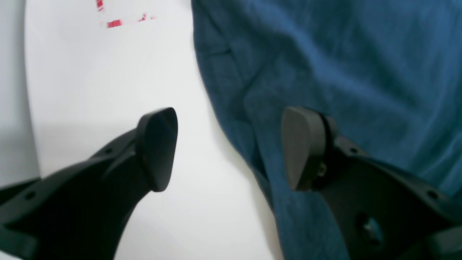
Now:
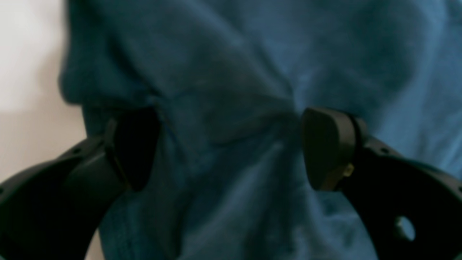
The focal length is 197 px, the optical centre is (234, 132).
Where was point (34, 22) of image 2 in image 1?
[187, 17]
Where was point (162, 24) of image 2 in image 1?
out of view
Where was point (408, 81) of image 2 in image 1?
out of view
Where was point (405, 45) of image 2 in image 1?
out of view
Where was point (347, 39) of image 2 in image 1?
out of view
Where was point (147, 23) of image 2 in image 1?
out of view
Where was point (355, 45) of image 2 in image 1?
out of view
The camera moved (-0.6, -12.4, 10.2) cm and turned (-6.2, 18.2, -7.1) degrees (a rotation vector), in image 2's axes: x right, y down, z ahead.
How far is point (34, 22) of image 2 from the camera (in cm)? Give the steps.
In image 1: (187, 17)
Lens distortion: too large to triangulate
Depth by eye ≈ 10.2 cm
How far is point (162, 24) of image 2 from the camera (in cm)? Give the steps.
In image 1: out of view, so can't triangulate
Depth by eye ≈ 9.3 cm
